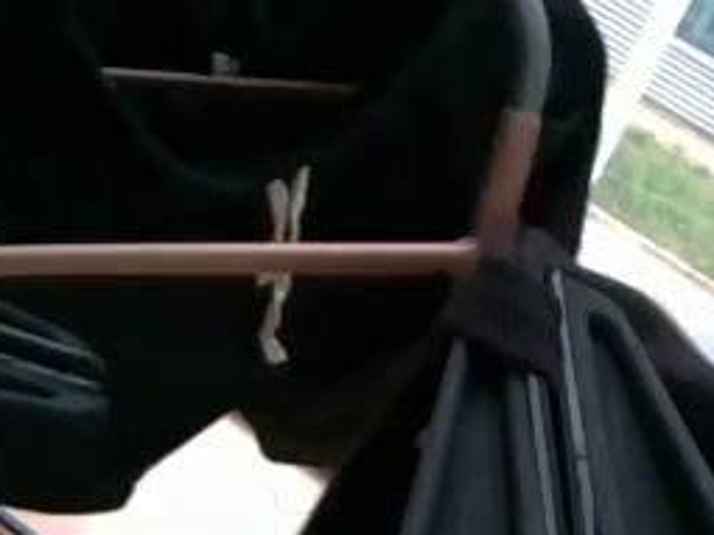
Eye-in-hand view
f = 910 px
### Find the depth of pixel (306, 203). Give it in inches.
It's 20.7in away.

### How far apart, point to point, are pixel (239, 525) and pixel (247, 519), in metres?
Close to 0.016m.

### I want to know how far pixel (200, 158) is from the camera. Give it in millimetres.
Pixel (200, 158) sits about 527mm away.

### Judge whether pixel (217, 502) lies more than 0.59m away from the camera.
Yes

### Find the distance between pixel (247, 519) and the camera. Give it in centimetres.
Roughly 135.3cm from the viewpoint.

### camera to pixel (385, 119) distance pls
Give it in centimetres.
Roughly 51.4cm.

